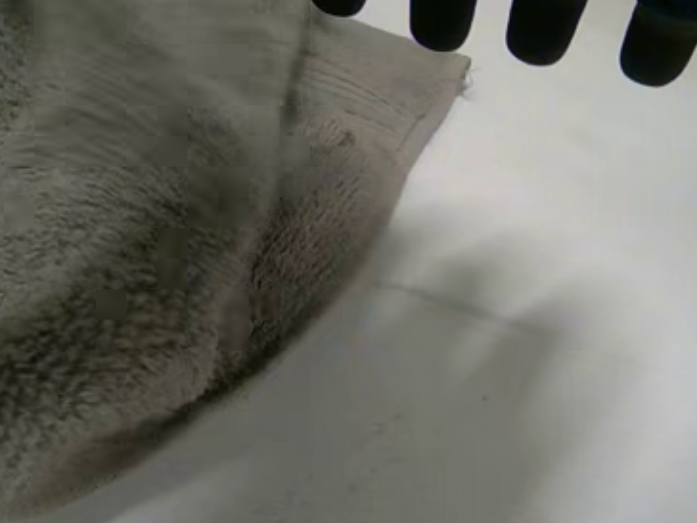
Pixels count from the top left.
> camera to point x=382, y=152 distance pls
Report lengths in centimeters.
26.1cm.
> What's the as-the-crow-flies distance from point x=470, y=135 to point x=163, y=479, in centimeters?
20.3cm.
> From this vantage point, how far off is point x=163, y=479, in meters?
0.136m.
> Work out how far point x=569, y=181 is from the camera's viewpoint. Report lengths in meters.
0.297m.
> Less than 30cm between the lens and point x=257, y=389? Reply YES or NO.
YES.
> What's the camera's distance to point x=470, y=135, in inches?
11.8in.
